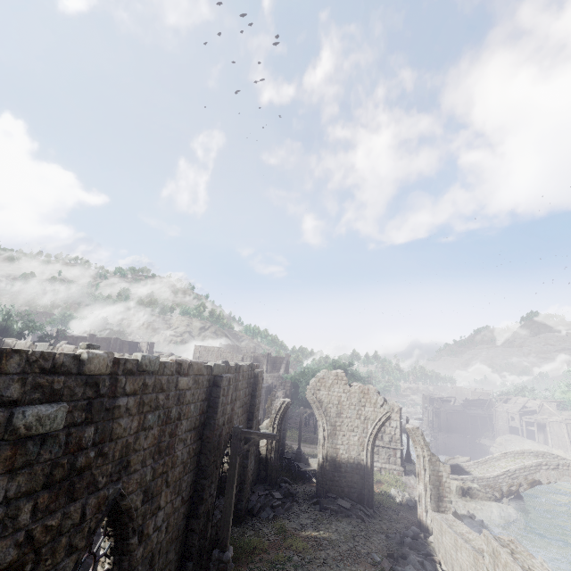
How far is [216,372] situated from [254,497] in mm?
10355

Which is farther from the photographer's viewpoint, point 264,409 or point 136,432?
point 264,409

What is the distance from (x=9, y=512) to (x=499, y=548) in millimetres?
10683

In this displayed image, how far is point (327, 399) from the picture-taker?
18844 mm

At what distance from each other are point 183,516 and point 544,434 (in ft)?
240

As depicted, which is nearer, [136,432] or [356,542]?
[136,432]

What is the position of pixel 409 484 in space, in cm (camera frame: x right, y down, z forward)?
(1039, 1657, 2383)

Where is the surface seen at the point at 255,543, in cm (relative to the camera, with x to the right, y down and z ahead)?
(-121, 1046, 1156)

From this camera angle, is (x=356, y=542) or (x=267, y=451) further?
(x=267, y=451)

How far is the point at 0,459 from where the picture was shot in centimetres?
373

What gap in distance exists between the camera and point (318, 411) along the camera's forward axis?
18609 millimetres

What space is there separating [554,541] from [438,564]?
1824 cm

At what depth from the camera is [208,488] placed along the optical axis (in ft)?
31.4

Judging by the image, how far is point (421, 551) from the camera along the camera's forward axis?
1272 cm

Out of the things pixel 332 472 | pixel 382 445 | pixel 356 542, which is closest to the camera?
pixel 356 542

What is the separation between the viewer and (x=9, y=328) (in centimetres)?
3050

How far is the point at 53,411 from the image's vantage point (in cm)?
429

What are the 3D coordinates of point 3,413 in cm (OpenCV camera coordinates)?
(-371, 168, 375)

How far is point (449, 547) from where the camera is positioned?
11023mm

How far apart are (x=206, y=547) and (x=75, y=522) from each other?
7037mm

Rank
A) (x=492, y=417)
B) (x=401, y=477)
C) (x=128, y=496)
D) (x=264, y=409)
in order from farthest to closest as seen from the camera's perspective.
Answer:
(x=492, y=417)
(x=264, y=409)
(x=401, y=477)
(x=128, y=496)

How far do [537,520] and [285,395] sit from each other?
24141mm

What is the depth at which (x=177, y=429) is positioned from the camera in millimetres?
8047
